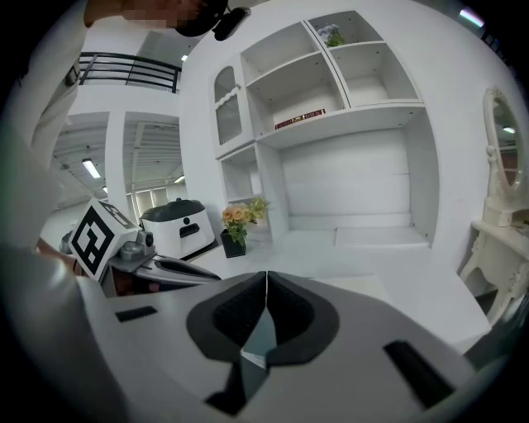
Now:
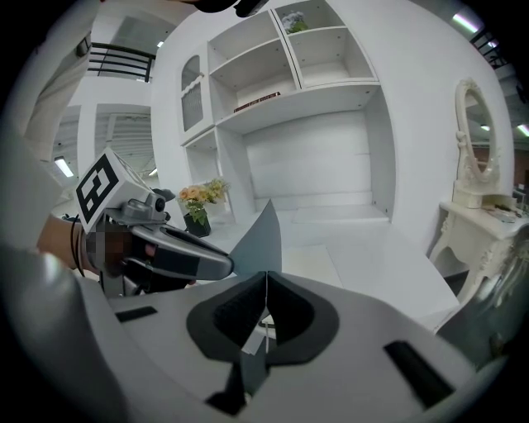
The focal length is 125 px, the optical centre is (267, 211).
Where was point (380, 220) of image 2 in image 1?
[420, 245]
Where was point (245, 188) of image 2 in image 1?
[282, 206]
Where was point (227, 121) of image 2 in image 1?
[268, 137]
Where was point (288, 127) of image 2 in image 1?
[328, 144]
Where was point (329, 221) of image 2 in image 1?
[372, 245]
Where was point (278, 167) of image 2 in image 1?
[316, 185]
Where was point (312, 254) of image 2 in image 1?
[366, 284]
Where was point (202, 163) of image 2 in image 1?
[237, 178]
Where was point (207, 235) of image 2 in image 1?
[242, 254]
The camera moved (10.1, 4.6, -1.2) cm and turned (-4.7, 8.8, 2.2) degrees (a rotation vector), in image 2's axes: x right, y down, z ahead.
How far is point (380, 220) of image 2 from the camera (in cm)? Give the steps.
Match in image 1: (420, 245)
Lens distortion: too large to triangulate
Depth ≈ 39.5 cm
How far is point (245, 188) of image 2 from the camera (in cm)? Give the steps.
Match in image 1: (282, 206)
Lens distortion: small
With the camera's turn undone = (282, 206) rotated by (4.7, -8.8, -2.2) degrees = (262, 196)
Disparity in x = 262 - 245 = 17 px
Pixels from centre = 262 - 267 = -5 px
Depth = (focal length × move right - pixels from centre × move ahead) / disparity = (125 × 10.1 - (-5) × (-1.2)) / 17 = (1262.5 - 6) / 17 = 1256.5 / 17 = 73.9 cm
